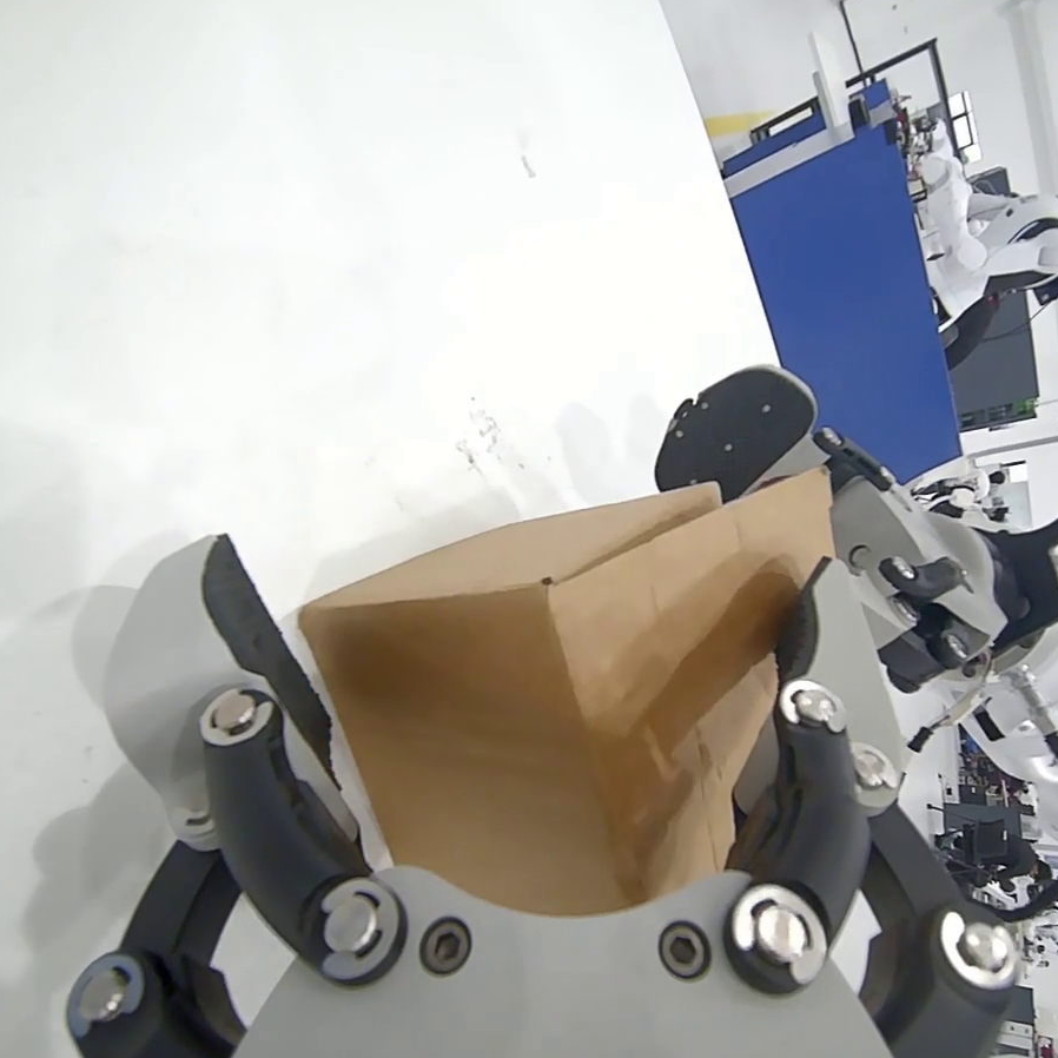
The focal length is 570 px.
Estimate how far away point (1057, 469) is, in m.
6.024
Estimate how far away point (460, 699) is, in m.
0.103
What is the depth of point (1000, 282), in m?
1.821
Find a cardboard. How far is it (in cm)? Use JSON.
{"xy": [556, 698], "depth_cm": 9.2}
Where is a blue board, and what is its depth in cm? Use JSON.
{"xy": [828, 231], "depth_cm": 86.5}
